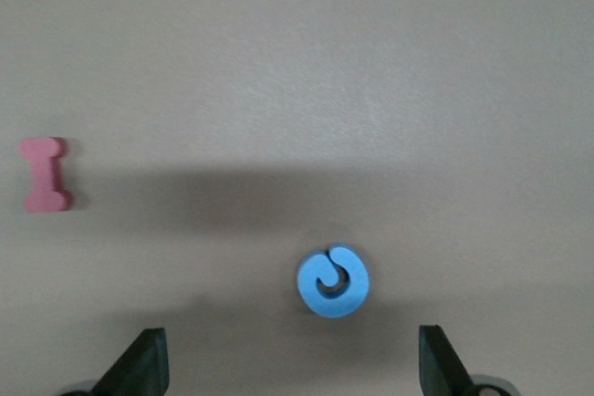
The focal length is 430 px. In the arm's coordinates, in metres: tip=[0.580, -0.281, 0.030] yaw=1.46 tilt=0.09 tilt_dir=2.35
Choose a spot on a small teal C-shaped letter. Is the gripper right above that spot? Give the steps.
Small teal C-shaped letter: pixel (333, 275)
Where the gripper would land: (294, 303)
Offset right in the image ≈ 0.017 m
Offset up in the image ≈ 0.015 m
Image right, in the arm's axes = (cos(yaw), sin(yaw)) = (cos(1.46), sin(1.46)) = (0.111, 0.994)
Image up, in the arm's axes = (-sin(yaw), cos(yaw)) = (-0.994, 0.111)
Move = offset right × image right + offset up × image up = 0.017 × (0.111, 0.994) + 0.015 × (-0.994, 0.111) = (-0.013, 0.019) m
New position = tip + move = (0.580, -0.281) + (-0.013, 0.019) = (0.567, -0.262) m
Distance to move = √((-0.013)² + 0.019²) = 0.023 m
Lined up (within 0.02 m)? 0.023 ≥ 0.02, so no
